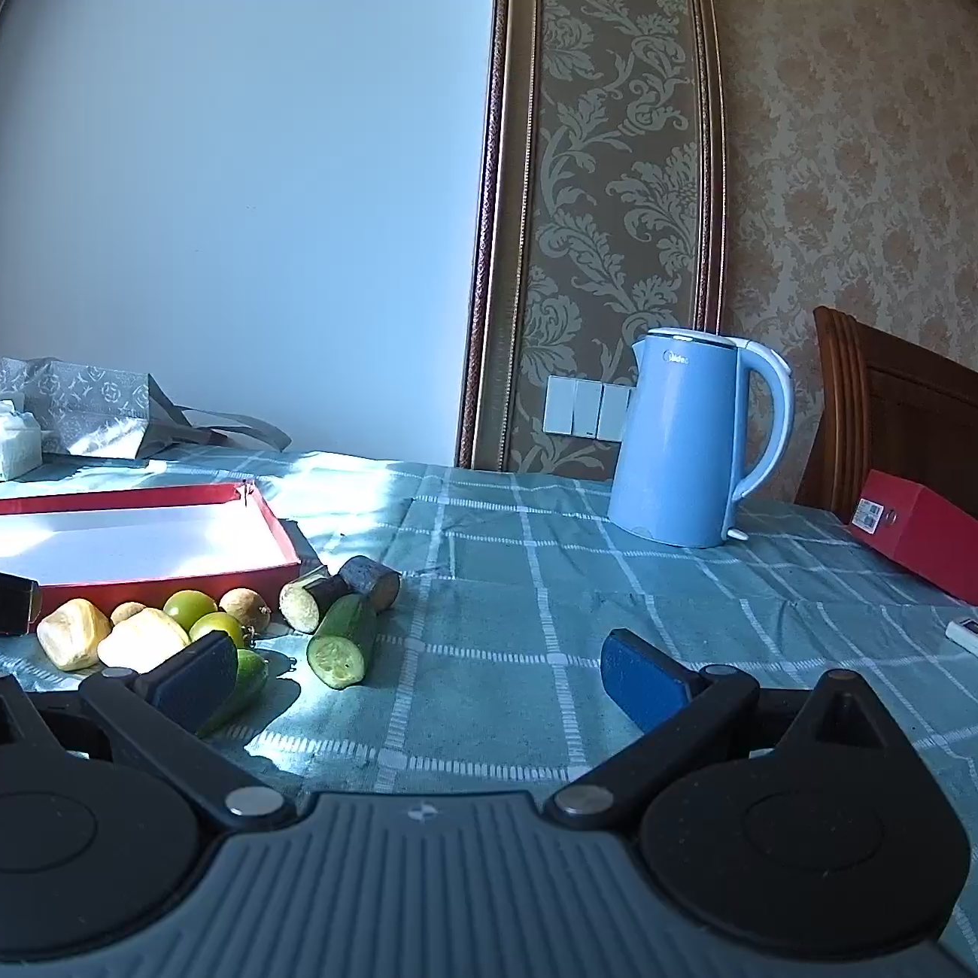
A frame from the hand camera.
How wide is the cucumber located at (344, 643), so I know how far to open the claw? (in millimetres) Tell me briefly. Somewhere near 33 millimeters.
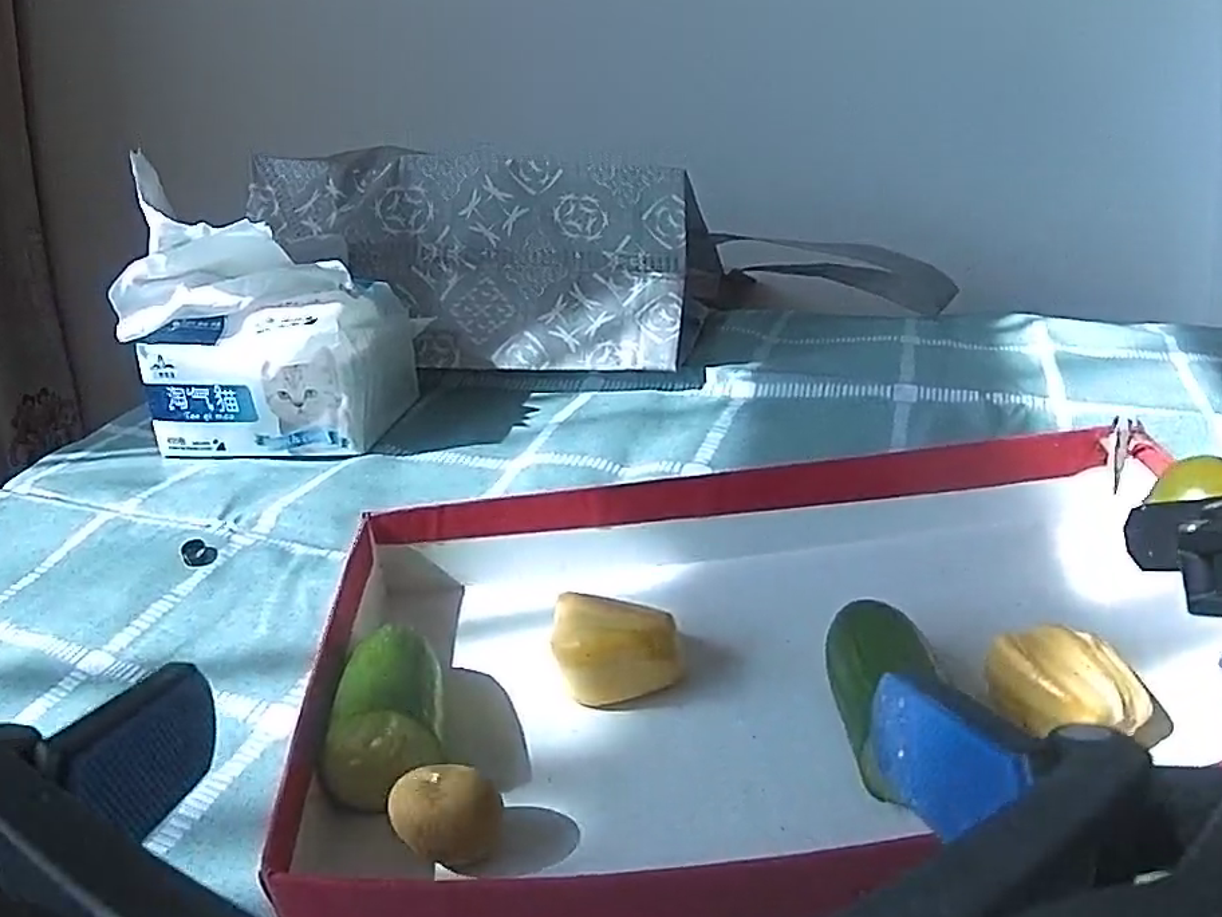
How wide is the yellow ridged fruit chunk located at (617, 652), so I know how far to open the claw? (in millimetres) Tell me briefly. Somewhere near 40 millimeters.
